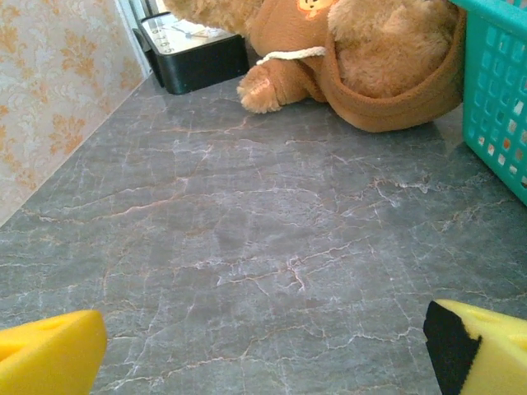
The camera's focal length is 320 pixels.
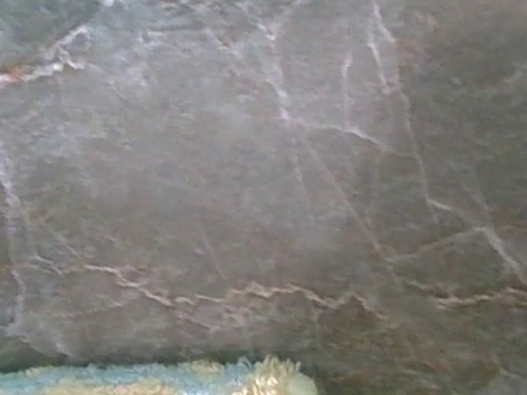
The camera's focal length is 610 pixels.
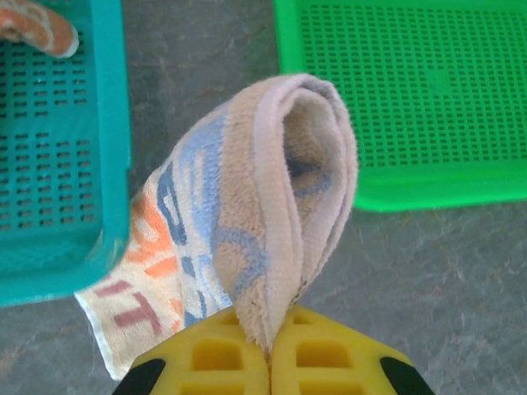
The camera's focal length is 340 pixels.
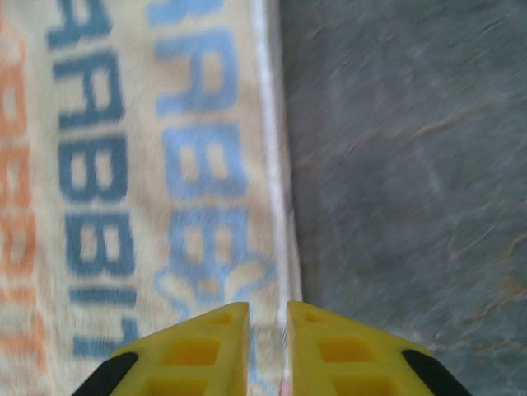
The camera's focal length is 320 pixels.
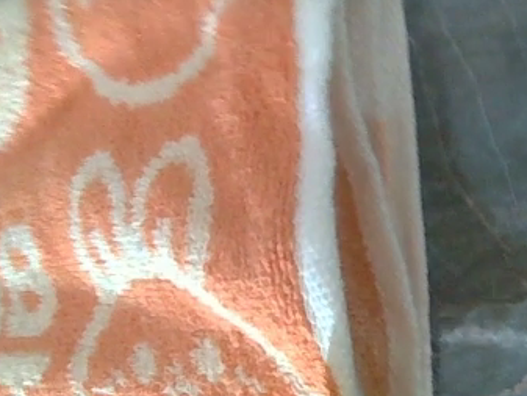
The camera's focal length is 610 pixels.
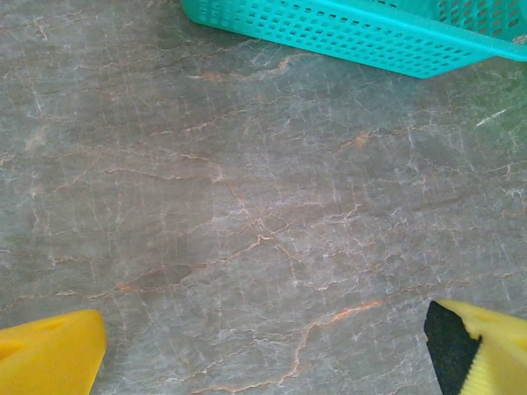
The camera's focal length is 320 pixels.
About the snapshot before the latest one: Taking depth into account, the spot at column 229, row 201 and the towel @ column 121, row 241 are twenty-eight millimetres apart.
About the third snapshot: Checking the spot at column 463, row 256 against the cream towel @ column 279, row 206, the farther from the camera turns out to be the spot at column 463, row 256.
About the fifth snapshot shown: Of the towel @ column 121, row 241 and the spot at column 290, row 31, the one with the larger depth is the towel @ column 121, row 241.
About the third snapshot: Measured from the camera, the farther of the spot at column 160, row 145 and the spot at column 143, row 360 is the spot at column 160, row 145.
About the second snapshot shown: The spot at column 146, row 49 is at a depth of ninety-seven millimetres.
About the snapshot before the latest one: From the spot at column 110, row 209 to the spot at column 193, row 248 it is twenty-two millimetres.
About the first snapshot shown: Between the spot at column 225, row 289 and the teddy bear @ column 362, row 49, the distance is one hundred eighty-five millimetres.
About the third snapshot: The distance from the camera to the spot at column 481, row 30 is three hundred fifty-four millimetres.
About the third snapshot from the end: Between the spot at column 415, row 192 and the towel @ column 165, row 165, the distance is one hundred fourteen millimetres.
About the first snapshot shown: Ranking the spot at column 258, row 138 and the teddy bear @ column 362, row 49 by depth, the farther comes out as the spot at column 258, row 138.
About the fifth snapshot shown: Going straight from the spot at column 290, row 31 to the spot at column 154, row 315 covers sixty-one millimetres.
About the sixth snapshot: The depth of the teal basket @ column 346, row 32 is two hundred eighty-eight millimetres.
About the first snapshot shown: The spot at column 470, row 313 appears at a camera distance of eighty millimetres.
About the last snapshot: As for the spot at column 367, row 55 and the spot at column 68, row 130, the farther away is the spot at column 367, row 55.
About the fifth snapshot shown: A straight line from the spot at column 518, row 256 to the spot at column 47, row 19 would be one hundred eleven millimetres long.
